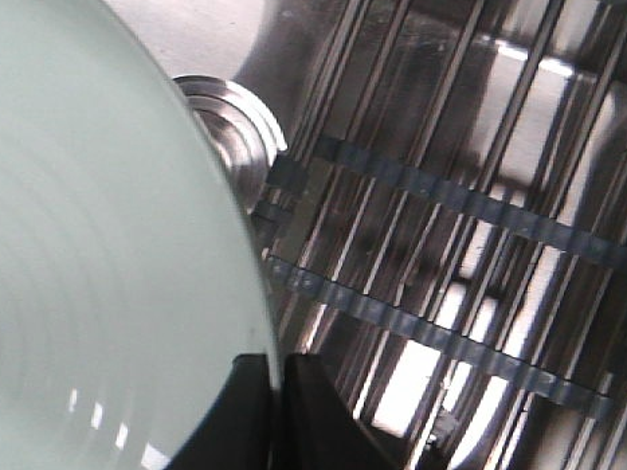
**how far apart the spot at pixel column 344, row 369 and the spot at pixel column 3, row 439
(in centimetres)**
About 21.7 centimeters apart.

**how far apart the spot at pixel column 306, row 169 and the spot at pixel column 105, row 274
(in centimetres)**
About 16.2 centimeters apart.

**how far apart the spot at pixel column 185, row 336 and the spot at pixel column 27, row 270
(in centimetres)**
About 4.5 centimeters apart.

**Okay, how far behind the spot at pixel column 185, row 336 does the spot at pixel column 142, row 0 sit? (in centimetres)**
34.6 centimeters.

